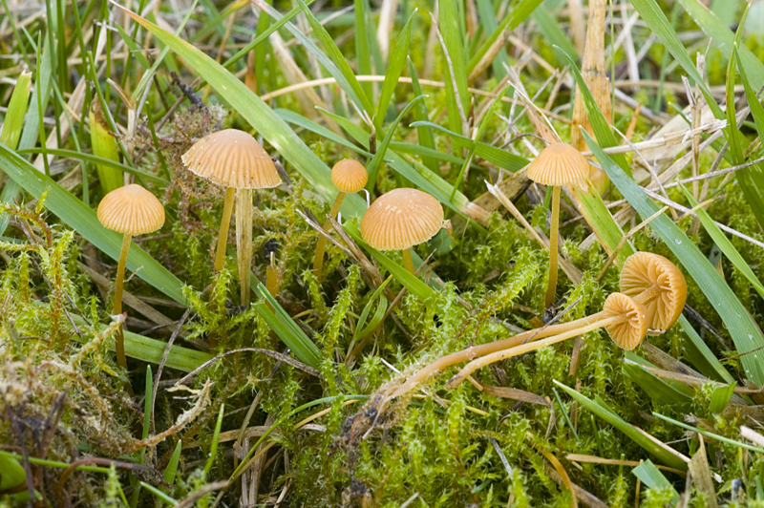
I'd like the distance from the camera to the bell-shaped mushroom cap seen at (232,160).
10.6 centimeters
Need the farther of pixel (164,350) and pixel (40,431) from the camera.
pixel (164,350)
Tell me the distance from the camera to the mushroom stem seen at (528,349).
10.4 centimeters
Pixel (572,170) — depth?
10.8 centimeters
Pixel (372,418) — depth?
9.7 centimeters
